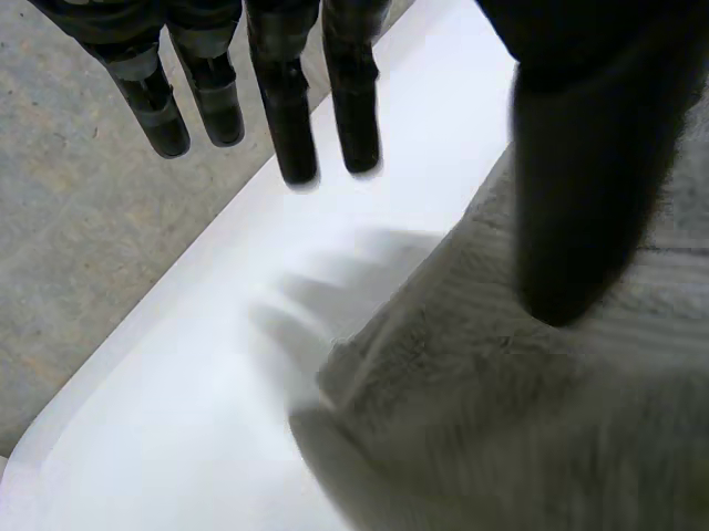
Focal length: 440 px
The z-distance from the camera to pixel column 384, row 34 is 603 millimeters.
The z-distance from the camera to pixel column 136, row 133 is 477 millimeters.
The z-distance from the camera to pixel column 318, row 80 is 577 millimeters.
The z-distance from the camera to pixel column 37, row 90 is 426 millimeters.
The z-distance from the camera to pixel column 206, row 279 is 388 millimeters.
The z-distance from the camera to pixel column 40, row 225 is 445 millimeters.
